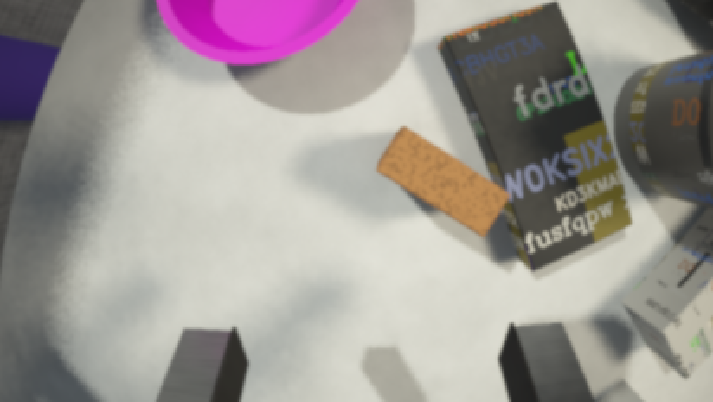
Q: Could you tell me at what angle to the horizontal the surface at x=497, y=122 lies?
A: 0°.
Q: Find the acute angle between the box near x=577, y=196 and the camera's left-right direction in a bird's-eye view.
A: 66°.
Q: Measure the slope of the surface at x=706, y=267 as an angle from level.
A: 89°.
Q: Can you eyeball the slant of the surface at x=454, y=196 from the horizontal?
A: 0°.
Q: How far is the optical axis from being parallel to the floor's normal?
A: 9°.
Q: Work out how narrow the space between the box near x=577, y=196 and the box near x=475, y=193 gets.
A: 8 mm.
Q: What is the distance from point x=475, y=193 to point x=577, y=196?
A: 64 mm.
